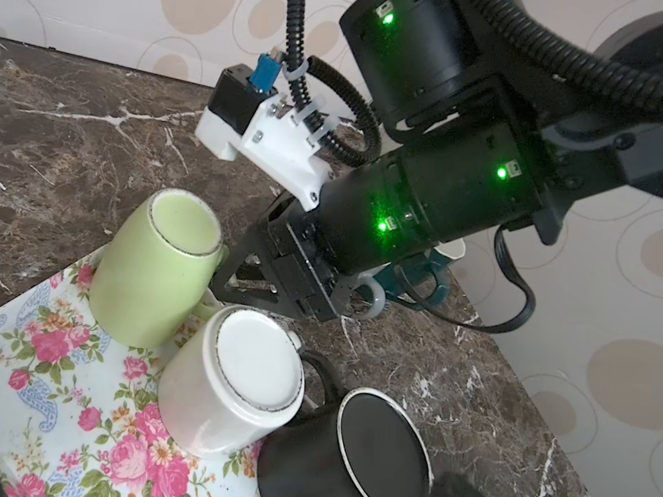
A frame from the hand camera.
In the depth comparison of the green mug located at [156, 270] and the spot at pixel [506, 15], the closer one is the spot at pixel [506, 15].
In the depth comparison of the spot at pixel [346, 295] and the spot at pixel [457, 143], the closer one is the spot at pixel [457, 143].
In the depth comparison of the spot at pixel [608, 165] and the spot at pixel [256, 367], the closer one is the spot at pixel [608, 165].
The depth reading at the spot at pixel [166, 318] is 296mm.
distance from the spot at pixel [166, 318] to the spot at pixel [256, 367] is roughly 75mm
